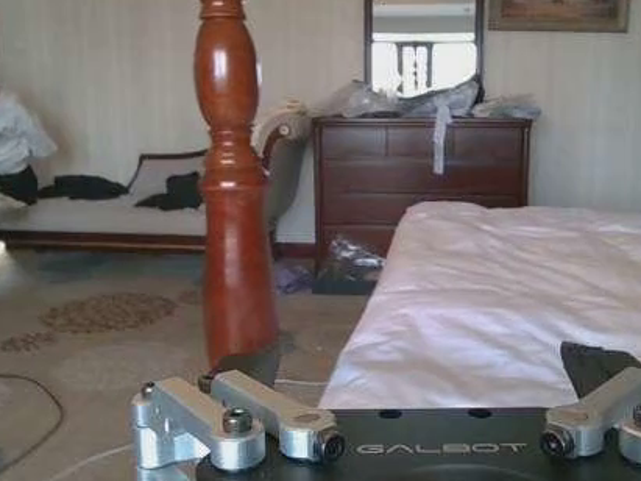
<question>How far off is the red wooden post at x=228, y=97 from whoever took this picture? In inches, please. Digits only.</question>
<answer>30.3</answer>
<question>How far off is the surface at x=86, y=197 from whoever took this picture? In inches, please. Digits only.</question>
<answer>150.9</answer>
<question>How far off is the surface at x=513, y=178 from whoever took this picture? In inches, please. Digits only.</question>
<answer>125.9</answer>
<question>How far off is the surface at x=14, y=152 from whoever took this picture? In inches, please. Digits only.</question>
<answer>136.3</answer>
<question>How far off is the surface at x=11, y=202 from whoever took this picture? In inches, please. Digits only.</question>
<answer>137.5</answer>
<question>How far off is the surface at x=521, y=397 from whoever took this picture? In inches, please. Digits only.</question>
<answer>24.7</answer>
